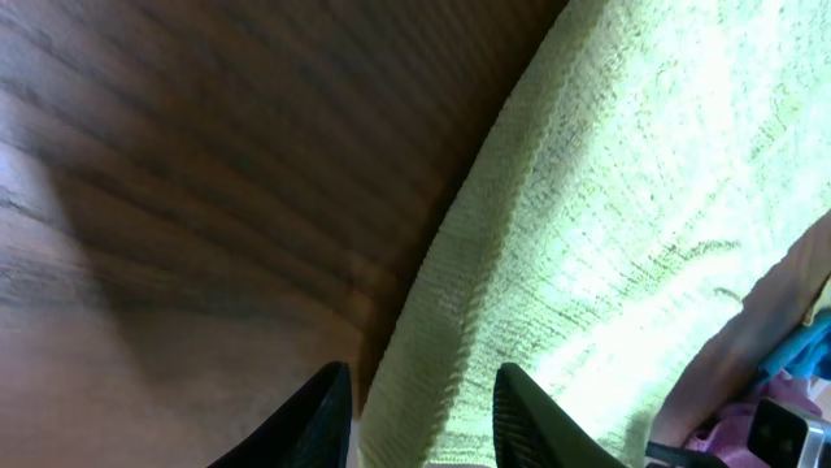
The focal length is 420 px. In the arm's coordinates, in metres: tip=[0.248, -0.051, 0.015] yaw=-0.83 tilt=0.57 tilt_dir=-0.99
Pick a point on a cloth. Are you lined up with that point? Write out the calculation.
Cloth: pixel (644, 190)
Where the gripper would land: (356, 307)
Gap right in the picture ≈ 0.116 m
Gap up in the picture ≈ 0.012 m
Picture right, in the arm's axes = (cos(yaw), sin(yaw)) = (cos(-0.83), sin(-0.83)) = (0.675, -0.738)
Picture up, in the arm's axes = (-sin(yaw), cos(yaw)) = (0.738, 0.675)
Move = gap right × picture right + gap up × picture up = 0.116 × (0.675, -0.738) + 0.012 × (0.738, 0.675) = (0.087, -0.078) m
Target = tip + move = (0.248, -0.051) + (0.087, -0.078) = (0.335, -0.129) m
Length of the move = √(0.087² + (-0.078)²) = 0.117 m
Lined up (within 0.02 m)? 0.117 ≥ 0.02, so no
